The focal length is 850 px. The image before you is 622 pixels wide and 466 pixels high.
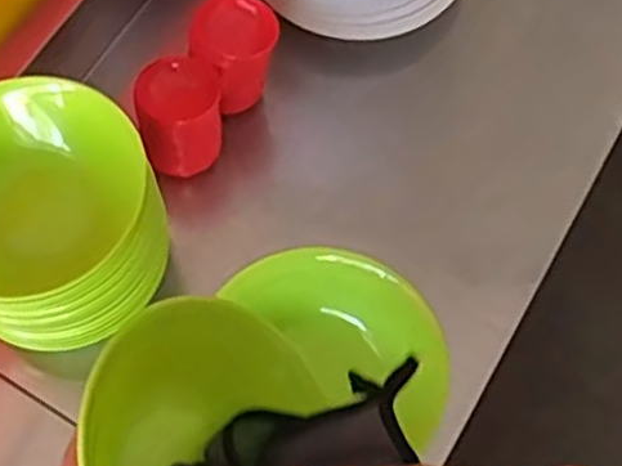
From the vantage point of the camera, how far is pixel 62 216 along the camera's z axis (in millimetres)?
611

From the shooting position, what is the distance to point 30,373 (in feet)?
2.518

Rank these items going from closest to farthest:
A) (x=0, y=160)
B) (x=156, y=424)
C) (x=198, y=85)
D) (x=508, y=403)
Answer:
(x=156, y=424)
(x=0, y=160)
(x=198, y=85)
(x=508, y=403)

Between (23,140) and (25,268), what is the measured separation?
0.303 feet

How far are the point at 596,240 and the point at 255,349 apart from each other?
1.149 m

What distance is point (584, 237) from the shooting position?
4.944 feet

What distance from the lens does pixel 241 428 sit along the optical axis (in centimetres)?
47.6

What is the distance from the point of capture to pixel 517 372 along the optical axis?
155.2cm

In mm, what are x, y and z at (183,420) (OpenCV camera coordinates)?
(-72, 106, 475)

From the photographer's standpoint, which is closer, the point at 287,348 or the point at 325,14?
the point at 287,348

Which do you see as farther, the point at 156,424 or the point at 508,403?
the point at 508,403

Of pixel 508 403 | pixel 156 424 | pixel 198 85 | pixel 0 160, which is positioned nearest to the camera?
pixel 156 424

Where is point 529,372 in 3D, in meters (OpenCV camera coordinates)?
(0.394, 0.252, 1.548)

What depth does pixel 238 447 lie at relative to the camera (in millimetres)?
472

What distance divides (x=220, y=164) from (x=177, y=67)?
155 millimetres

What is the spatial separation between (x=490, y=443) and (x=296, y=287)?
41.10 inches

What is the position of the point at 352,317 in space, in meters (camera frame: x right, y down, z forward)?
(0.030, 0.062, 0.619)

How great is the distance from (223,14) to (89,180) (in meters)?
0.212

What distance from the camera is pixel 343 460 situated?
1.601 feet

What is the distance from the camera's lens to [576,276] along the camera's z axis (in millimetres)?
1519

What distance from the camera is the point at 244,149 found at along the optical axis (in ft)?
2.863

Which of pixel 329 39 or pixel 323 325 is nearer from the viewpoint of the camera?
pixel 323 325

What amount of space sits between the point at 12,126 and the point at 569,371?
3.980 ft
